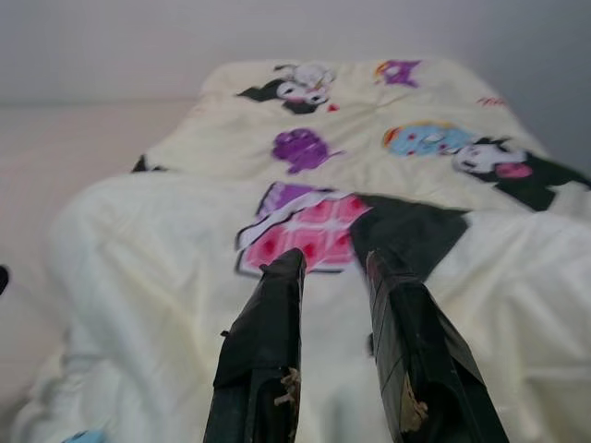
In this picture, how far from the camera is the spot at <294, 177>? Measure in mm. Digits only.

503

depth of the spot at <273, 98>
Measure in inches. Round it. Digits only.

30

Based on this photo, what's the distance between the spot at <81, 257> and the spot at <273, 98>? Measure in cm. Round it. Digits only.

59

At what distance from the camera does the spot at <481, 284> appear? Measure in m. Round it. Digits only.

0.17

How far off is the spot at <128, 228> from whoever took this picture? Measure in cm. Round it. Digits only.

28

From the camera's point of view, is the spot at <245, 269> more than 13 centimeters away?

Yes.

